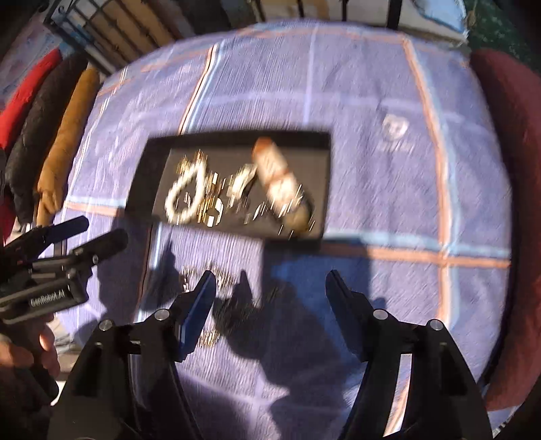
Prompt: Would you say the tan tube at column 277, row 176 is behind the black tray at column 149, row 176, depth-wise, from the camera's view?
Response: No

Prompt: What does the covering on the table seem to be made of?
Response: It seems to be made of woven fabric.

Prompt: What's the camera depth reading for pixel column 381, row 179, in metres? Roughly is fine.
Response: It's 0.17 m away.

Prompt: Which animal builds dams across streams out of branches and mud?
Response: The beaver

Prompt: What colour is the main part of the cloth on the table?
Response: Bluish purple

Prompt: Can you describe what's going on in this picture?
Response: A dark, shallow tray holding jewellery-like trinkets and a tan, rounded object sits on a striped tablecloth. More beaded or chain-like pieces lie on the cloth nearby, and black gripper parts reach in from the bottom and left. Some cushions and dark chair bars can be seen around the edges.

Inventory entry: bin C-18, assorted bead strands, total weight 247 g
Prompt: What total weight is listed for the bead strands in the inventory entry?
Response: 247 g

